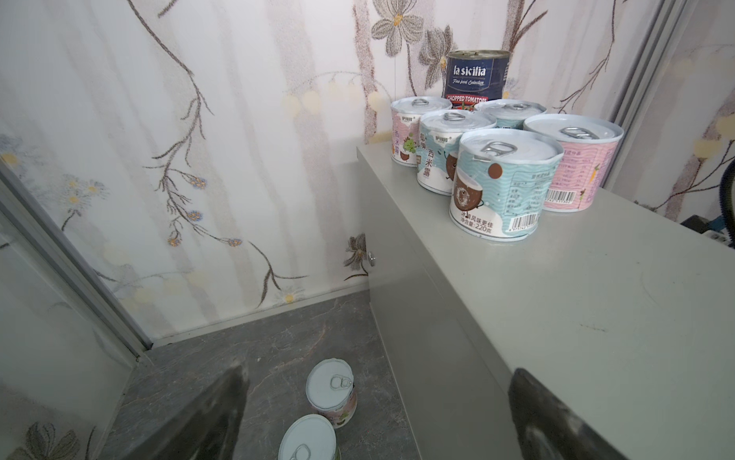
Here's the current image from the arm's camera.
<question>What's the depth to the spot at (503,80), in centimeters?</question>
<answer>31.6 cm</answer>
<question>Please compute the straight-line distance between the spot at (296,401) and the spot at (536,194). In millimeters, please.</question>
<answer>472 mm</answer>
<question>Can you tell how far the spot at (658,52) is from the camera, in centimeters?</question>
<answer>55.2 cm</answer>
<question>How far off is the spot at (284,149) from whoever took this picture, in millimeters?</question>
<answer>487 mm</answer>
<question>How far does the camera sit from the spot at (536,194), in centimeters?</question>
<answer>18.8 cm</answer>
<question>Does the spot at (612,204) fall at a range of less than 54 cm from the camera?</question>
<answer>Yep</answer>
